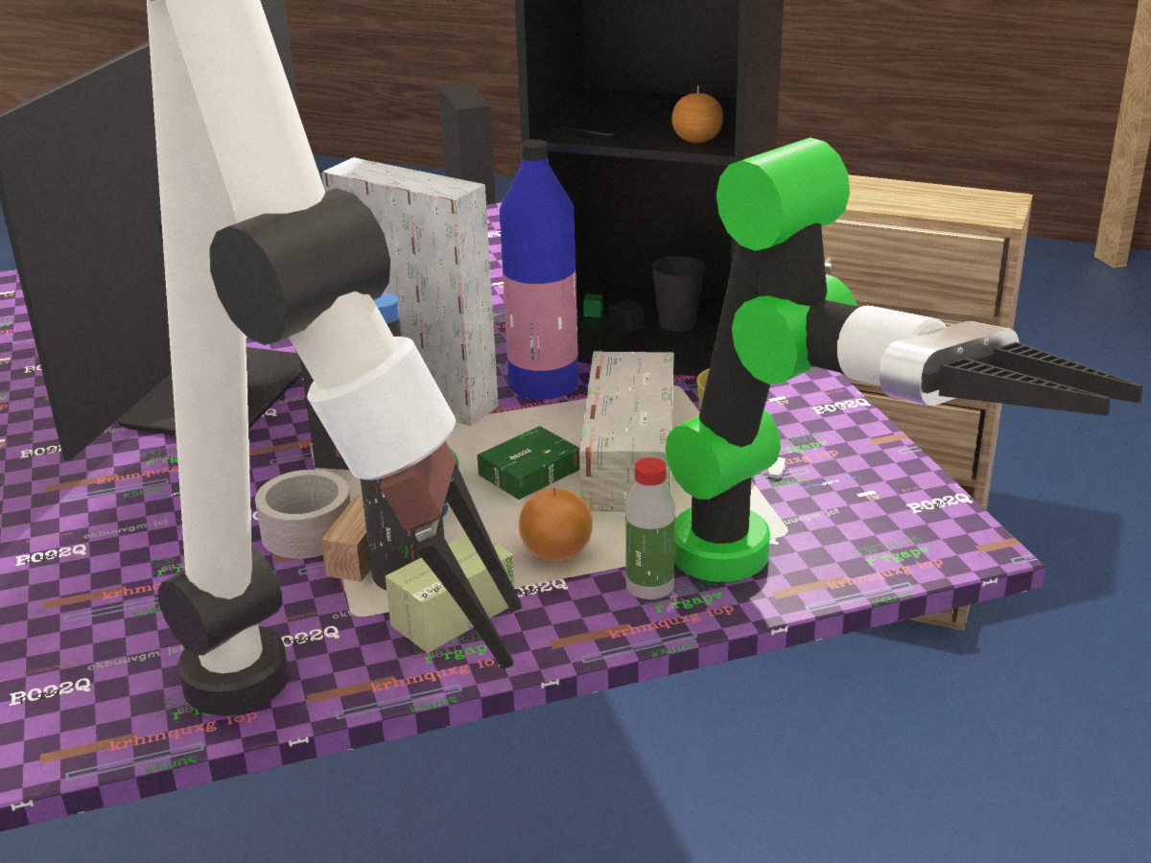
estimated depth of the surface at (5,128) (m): 1.31
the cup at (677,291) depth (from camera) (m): 1.81
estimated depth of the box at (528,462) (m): 1.54
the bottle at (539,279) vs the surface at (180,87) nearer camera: surface at (180,87)
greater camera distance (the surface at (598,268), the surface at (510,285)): surface at (598,268)
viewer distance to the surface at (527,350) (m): 1.69
